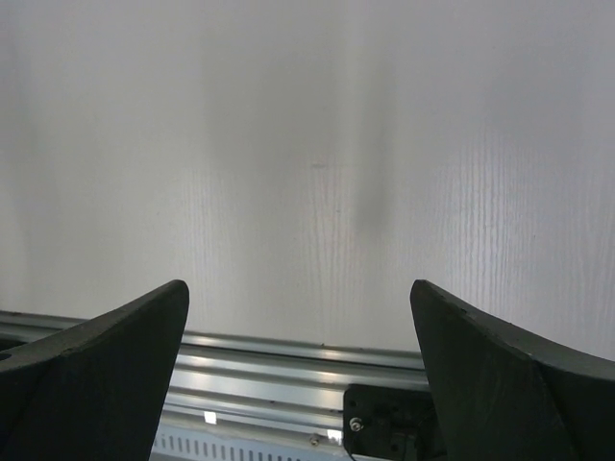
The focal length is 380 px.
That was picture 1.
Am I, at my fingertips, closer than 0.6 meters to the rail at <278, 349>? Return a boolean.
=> true
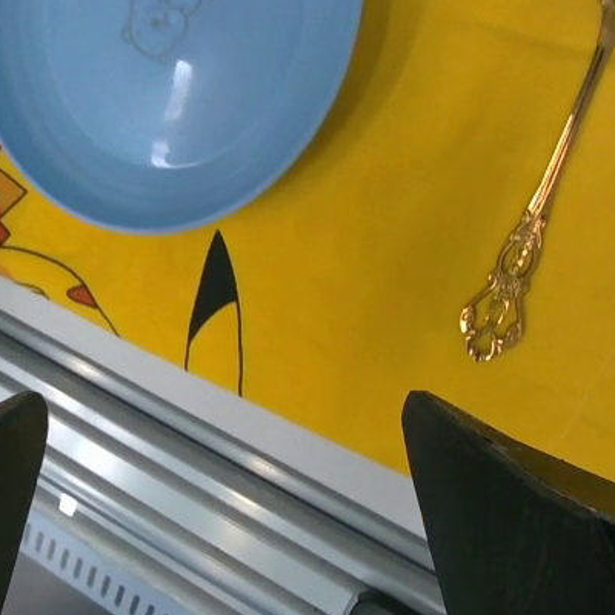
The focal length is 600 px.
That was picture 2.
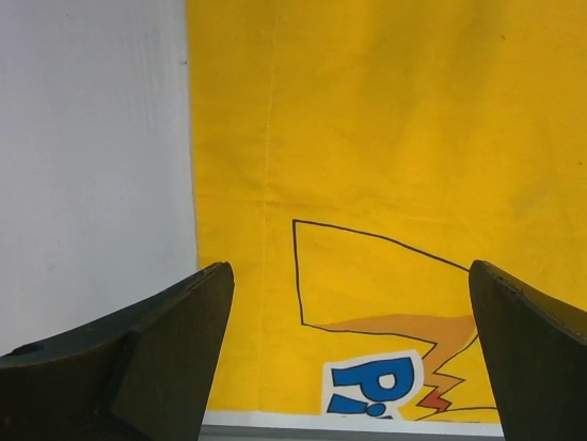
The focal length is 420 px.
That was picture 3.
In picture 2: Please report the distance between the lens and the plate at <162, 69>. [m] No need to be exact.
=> 0.28 meters
